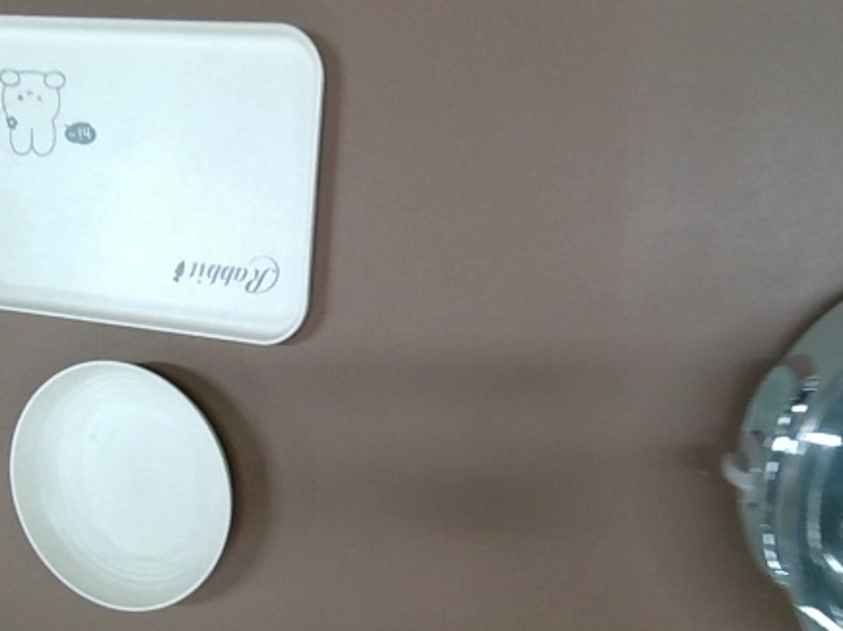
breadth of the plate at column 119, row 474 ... 0.20 m.
